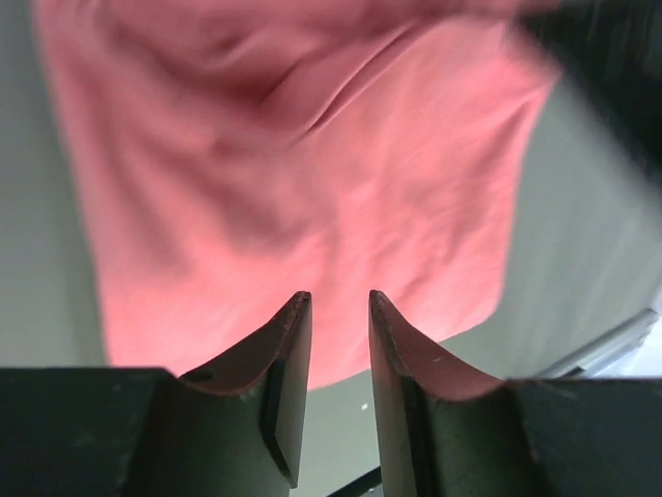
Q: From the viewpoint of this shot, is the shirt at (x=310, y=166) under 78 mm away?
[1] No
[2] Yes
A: 1
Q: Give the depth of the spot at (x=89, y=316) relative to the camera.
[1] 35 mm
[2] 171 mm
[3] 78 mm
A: 2
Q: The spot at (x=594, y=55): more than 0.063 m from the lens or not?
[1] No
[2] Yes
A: 2
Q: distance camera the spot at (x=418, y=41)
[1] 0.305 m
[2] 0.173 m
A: 2
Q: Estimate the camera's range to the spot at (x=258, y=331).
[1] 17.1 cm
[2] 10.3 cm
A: 2
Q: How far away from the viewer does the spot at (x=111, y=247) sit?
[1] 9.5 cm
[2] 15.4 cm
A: 2
